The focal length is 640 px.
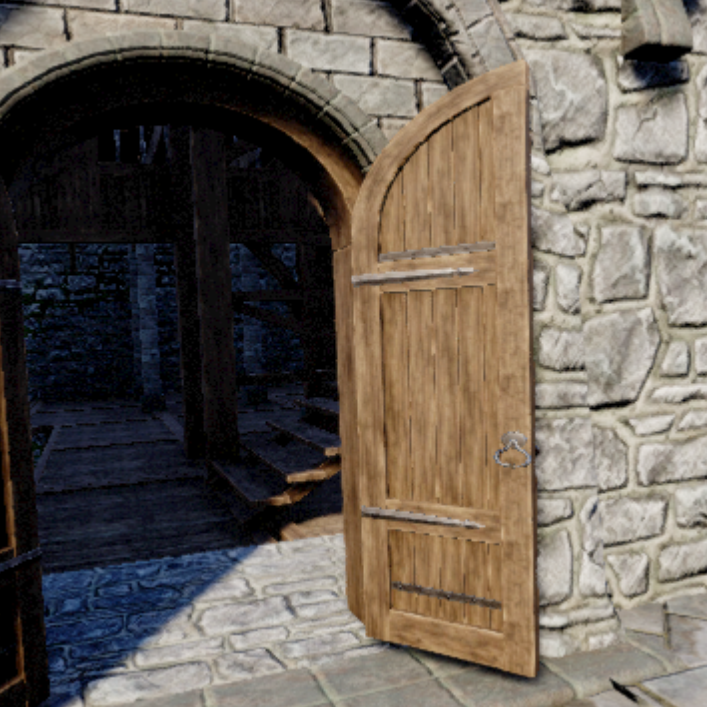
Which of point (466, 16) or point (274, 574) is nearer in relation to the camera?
point (466, 16)

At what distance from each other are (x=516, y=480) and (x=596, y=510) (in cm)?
78

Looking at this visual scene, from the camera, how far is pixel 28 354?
18.5m

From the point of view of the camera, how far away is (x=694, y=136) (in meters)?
3.92

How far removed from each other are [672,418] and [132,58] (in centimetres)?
345

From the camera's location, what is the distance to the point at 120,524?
566 centimetres

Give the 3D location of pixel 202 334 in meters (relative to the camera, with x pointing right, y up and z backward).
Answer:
(-1.66, 0.19, -6.81)

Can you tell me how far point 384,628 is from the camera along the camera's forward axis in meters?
3.17

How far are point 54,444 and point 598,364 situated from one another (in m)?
9.23

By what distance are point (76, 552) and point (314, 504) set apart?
2.27 m

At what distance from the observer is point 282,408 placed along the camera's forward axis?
14091 millimetres

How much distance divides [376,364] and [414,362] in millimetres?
184

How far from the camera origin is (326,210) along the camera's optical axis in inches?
139

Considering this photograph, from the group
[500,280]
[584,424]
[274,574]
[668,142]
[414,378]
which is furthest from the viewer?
[274,574]

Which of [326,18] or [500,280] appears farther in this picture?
[326,18]

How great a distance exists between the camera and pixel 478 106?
9.49 feet

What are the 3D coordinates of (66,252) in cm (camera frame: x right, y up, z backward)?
(-882, 306, -1889)

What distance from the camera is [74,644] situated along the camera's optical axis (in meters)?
3.32

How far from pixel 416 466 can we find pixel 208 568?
214cm

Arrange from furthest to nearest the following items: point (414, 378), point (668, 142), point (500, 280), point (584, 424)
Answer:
1. point (668, 142)
2. point (584, 424)
3. point (414, 378)
4. point (500, 280)

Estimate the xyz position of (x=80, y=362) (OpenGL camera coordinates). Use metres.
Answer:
(-8.39, -0.30, -18.83)

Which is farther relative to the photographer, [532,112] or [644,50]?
[644,50]

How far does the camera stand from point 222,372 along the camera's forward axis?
6.89 m
